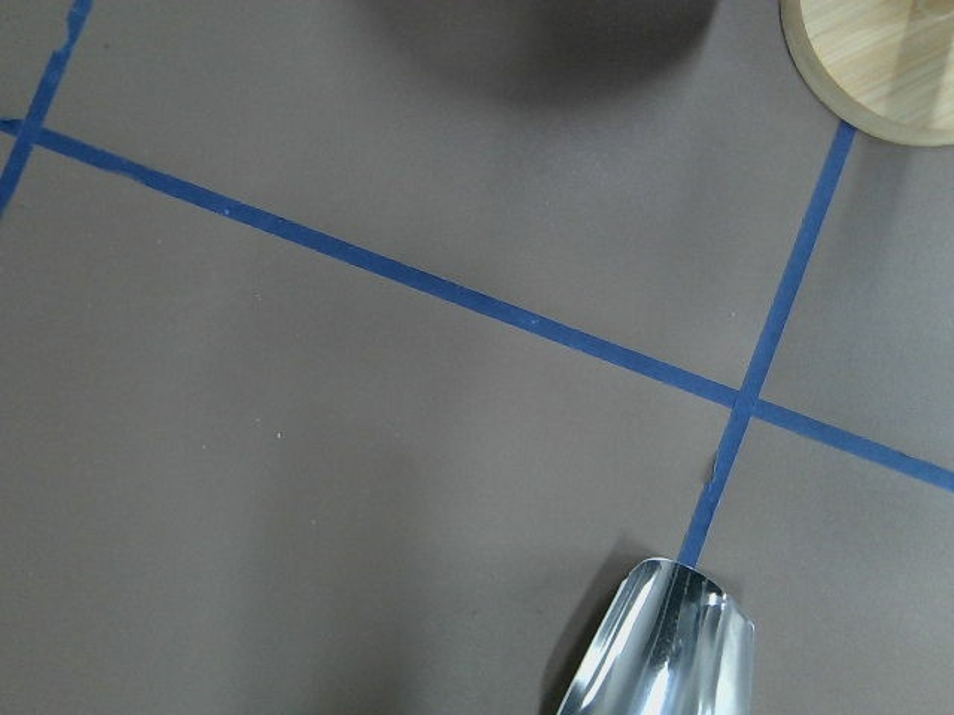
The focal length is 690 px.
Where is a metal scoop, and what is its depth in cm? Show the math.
Location: (671, 648)
Edge pixels: (595, 636), (753, 636)
Size in the image = 753 - 595 = 158 px
Actual size ≈ 7.9 cm
Depth = focal length × actual size / size in the image = 690 × 7.9 / 158 = 34.5 cm
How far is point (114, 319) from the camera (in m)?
0.35
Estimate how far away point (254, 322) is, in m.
0.35
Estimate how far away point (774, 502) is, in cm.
35.6
